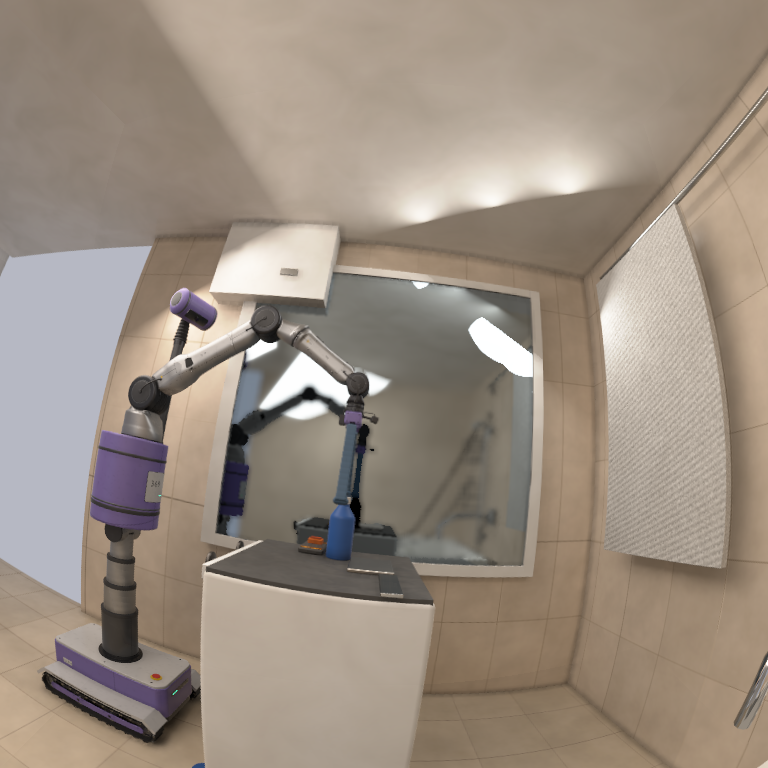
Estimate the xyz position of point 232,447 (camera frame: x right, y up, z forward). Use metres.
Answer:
(-0.774, -0.324, 1.840)

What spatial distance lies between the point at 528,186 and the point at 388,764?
2286mm

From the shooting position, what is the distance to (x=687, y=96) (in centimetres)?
84.9

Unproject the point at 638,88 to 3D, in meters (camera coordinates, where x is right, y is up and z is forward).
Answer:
(0.965, 1.121, 0.917)

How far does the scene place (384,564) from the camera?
114.0cm

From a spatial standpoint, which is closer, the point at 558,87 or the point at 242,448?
the point at 558,87

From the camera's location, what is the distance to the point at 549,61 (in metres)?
0.94

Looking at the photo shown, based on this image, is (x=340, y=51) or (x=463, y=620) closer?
(x=340, y=51)

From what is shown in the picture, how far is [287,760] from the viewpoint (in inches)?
25.67

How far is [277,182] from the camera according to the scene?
1759 millimetres

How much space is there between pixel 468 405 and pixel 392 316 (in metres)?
0.63

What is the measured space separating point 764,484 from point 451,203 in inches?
73.09

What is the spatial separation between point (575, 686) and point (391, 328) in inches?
90.82

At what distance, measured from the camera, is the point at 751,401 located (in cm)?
88.1

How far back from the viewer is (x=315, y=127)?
1403 mm

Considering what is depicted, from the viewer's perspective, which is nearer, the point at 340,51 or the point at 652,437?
the point at 340,51

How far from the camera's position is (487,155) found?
4.804 feet

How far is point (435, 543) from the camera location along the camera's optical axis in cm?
175.1

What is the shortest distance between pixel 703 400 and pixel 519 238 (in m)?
1.39

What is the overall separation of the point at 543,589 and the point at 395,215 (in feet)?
7.18

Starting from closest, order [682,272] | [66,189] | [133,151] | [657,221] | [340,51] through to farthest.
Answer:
[340,51] → [682,272] → [657,221] → [133,151] → [66,189]

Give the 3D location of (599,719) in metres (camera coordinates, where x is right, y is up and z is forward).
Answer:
(1.034, -1.610, 1.126)

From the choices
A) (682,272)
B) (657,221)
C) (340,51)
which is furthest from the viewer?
(657,221)
